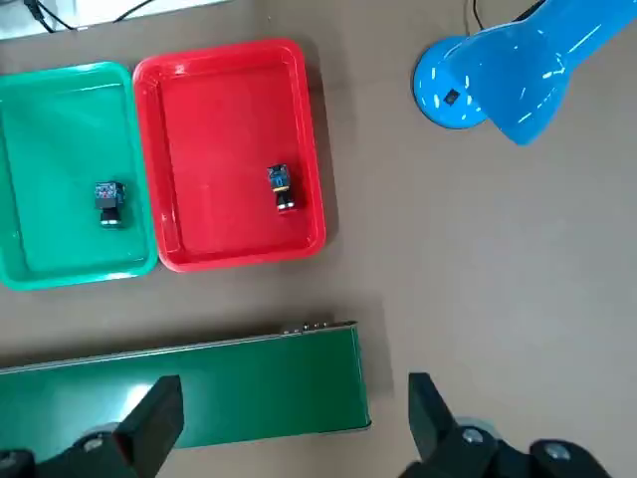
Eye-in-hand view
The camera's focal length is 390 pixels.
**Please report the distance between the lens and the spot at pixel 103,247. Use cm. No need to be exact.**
The spot at pixel 103,247 sits about 63 cm away.

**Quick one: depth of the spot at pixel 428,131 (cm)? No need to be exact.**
61 cm from the camera.

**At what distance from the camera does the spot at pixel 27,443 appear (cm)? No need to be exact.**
58 cm, roughly.

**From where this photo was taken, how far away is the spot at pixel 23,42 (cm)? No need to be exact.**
Roughly 61 cm.

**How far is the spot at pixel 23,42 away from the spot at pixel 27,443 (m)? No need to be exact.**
That's roughly 0.63 m.

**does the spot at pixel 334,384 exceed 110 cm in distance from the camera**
No

